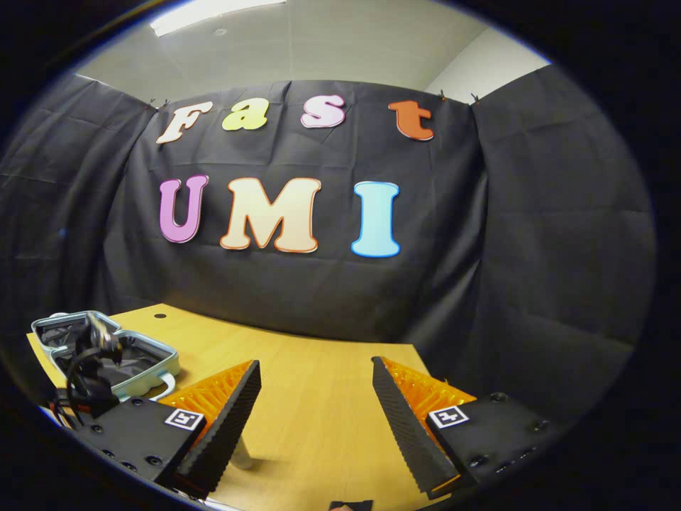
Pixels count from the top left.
Which is farther away in this picture, the surface at (289, 399) or the surface at (421, 192)?
Answer: The surface at (421, 192), I'd say.
Compute the depth of the surface at (201, 106) in camera coordinates.
Answer: That's 78.8 centimeters.
how far between the surface at (235, 323) and the surface at (164, 189)
Answer: I'd say 72.4 centimeters.
Is the surface at (411, 153) at less than 100 centimeters from the camera? Reply YES or NO.
Answer: YES
